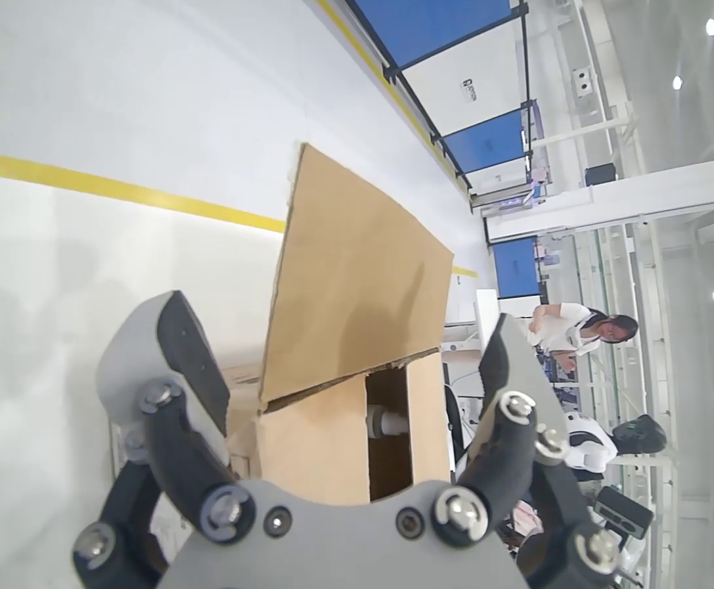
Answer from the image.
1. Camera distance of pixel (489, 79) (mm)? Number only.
2851
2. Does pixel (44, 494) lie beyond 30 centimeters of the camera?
No
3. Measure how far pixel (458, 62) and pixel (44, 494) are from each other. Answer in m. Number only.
3.382
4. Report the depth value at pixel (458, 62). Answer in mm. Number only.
2623
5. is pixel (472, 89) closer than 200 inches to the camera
Yes
